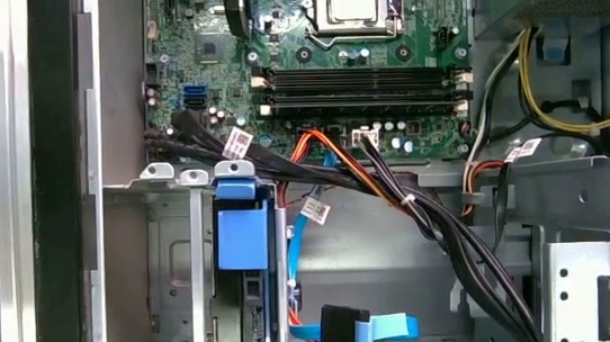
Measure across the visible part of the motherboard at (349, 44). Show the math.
Actual span ~ 24.4 cm
Endpoints: (145, 44), (468, 44)
Span in pixels = 468 - 145 = 323 px
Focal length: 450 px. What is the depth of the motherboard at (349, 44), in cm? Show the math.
Distance from the camera = focal length * actual span / span in pixels = 450 * 24.4 / 323 = 34.0 cm
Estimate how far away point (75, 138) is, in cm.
17.9
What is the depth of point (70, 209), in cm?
17.9
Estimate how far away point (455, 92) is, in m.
0.320
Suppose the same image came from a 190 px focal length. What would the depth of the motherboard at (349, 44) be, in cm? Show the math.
Distance from the camera = focal length * actual span / span in pixels = 190 * 24.4 / 323 = 14.4 cm
